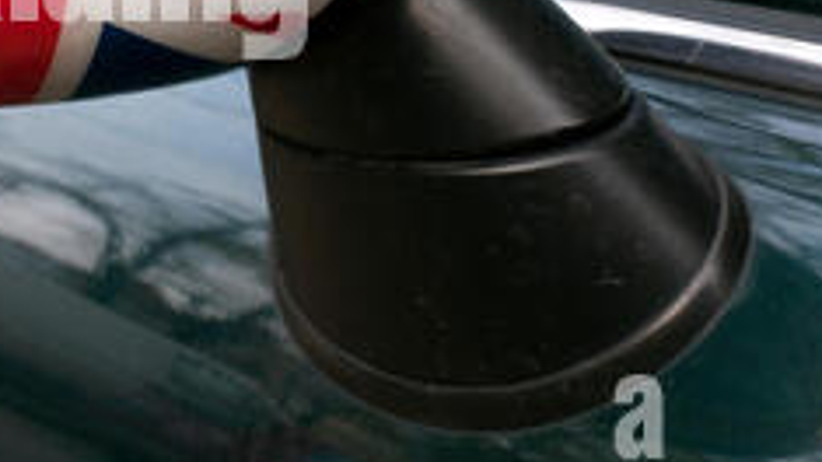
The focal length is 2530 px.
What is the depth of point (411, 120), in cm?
57.6
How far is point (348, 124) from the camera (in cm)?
58.1
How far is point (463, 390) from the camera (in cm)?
59.8
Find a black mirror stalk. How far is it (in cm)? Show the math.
Position in the image: (484, 197)
Edges: (337, 1), (617, 379)
Apparent span = sqrt((617 - 337)^2 + (379 - 1)^2) = 470 px
Physical span: about 10.8 cm
Distance from the camera = focal length * physical span / apparent span = 2530 * 10.8 / 470 = 58.1 cm
